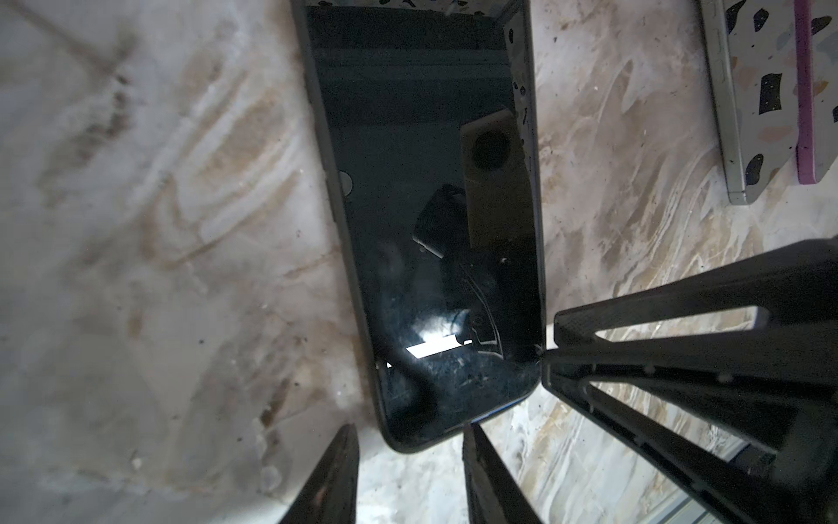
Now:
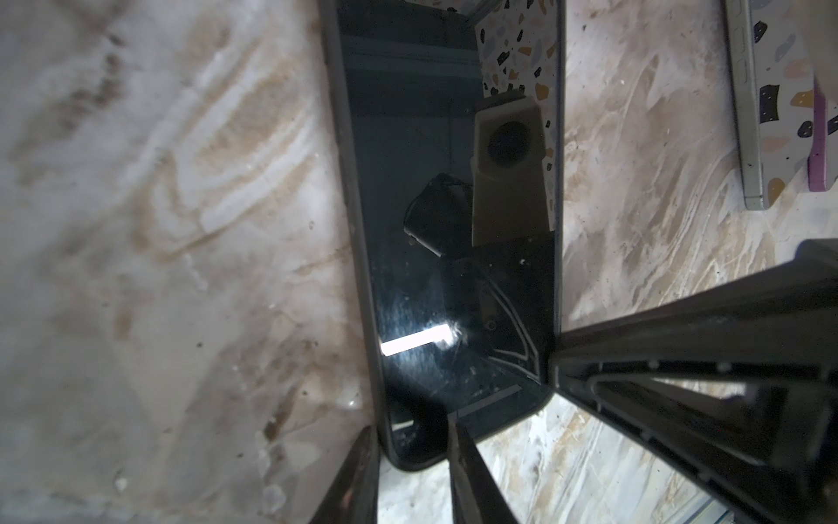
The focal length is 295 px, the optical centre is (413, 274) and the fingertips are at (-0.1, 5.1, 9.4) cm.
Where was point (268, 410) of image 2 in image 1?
[264, 399]
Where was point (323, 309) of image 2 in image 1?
[311, 309]
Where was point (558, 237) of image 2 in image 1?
[538, 236]
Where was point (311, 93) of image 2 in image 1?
[295, 115]
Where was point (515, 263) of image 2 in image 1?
[496, 261]
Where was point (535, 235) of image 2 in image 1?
[515, 235]
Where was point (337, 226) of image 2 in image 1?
[322, 234]
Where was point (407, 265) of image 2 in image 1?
[391, 268]
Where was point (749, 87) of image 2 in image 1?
[727, 86]
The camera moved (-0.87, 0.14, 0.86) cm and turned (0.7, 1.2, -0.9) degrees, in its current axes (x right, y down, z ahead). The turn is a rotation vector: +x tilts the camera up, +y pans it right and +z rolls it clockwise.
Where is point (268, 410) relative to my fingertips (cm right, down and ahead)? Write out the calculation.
Match in image 1: (264, 399)
Lens distortion: small
Without the rotation = (264, 399) rotated by (-0.7, -1.2, 0.9) degrees = (253, 402)
Shift in x = 253 - 268 = -15 px
Pixels from centre = 253 - 413 = -160 px
Depth = (focal length * move right - pixels from centre * move ahead) / shift = (295 * (-0.87) - (-160) * 0.86) / (-15) = (-256.65 - (-137.6)) / (-15) = -119.05 / (-15) = 7.9 cm
Right of the camera: about -3.9 cm
Down from the camera: about 3.4 cm
From the fingertips = (right, down, depth) - fingertips = (-3.9, 3.4, 7.9) - (-0.1, 5.1, 9.4) = (-3.8, -1.7, -1.5) cm
Between the fingers? no
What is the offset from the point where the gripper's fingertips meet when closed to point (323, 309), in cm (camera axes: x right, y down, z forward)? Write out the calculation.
Match in image 1: (311, 309)
Lens distortion: small
Without the rotation = (311, 309) rotated by (-0.7, -1.2, 0.9) degrees = (303, 311)
Shift in x = 303 - 323 = -20 px
Pixels from centre = 303 - 413 = -110 px
Depth = (focal length * move right - pixels from centre * move ahead) / shift = (295 * (-0.87) - (-110) * 0.86) / (-20) = (-256.65 - (-94.6)) / (-20) = -162.05 / (-20) = 8.1 cm
Right of the camera = (x - centre x) * depth / focal length = (323 - 413) * 8.1 / 295 = -2.5 cm
Down from the camera = (y - centre y) * depth / focal length = (309 - 274) * 8.1 / 295 = 1.0 cm
From the fingertips = (right, down, depth) - fingertips = (-2.5, 1.0, 8.1) - (-0.1, 5.1, 9.4) = (-2.4, -4.1, -1.3) cm
Between the fingers? no
